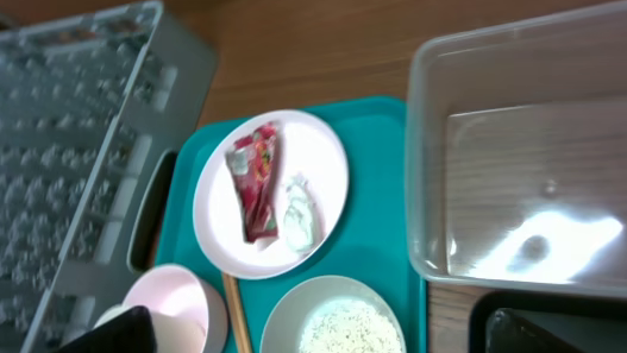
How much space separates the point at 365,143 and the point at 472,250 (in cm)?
14.9

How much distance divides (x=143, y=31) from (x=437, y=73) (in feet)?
1.352

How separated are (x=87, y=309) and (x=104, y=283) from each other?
0.029 metres

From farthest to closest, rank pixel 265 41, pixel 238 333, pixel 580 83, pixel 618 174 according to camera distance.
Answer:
pixel 265 41, pixel 238 333, pixel 580 83, pixel 618 174

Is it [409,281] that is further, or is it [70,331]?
[70,331]

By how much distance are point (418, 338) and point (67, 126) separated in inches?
23.30

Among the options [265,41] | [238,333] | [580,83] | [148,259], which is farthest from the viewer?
[265,41]

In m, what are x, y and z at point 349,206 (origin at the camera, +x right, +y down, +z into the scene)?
(0.036, 0.030, 0.382)

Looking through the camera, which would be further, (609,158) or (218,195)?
(218,195)

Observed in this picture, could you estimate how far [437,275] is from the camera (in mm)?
243

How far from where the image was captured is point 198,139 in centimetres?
49.1

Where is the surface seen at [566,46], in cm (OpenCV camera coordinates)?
(18.7, -9.6, 28.2)

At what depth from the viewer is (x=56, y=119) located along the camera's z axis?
0.625 metres

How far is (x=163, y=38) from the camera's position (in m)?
0.476

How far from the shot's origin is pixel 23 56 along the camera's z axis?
2.262 ft

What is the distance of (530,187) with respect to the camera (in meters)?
0.319

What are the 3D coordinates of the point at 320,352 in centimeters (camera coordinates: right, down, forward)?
(0.6, 15.0, 32.4)

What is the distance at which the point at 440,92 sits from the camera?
1.090ft

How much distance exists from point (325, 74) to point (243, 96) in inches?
4.54

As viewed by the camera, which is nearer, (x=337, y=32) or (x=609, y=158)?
(x=609, y=158)

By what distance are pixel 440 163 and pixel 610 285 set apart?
159 millimetres

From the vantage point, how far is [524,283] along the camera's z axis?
0.262 meters

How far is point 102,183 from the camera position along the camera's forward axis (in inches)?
16.53
